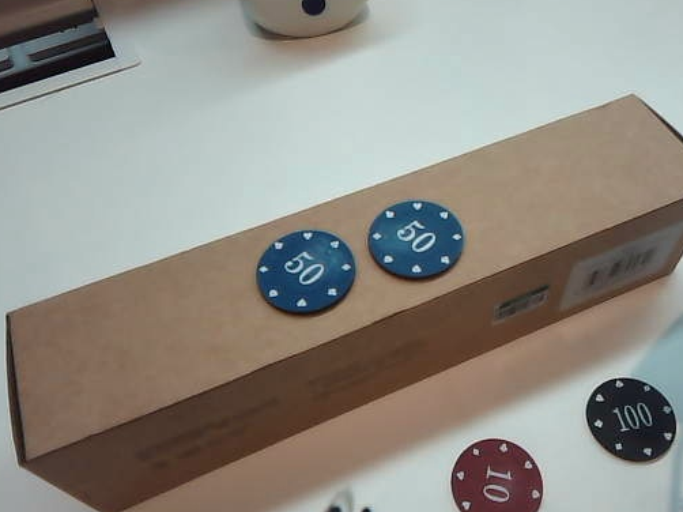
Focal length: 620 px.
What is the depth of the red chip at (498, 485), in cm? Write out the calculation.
Real size ≈ 3.8 cm
Edge pixels: (452, 485), (542, 485)
Size in the image = 542 − 452 = 90 px
Distance = focal length × real size ÷ size in the image = 620 × 3.8 ÷ 90 = 26.2 cm
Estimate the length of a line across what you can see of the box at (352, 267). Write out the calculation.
Real size ≈ 8.9 cm
Edge pixels: (329, 202), (395, 389)
Size in the image = √((395 − 329)² + (389 − 202)²) = 198 px
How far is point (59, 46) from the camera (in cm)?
42.3
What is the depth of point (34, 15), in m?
0.444
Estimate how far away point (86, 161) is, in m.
0.367
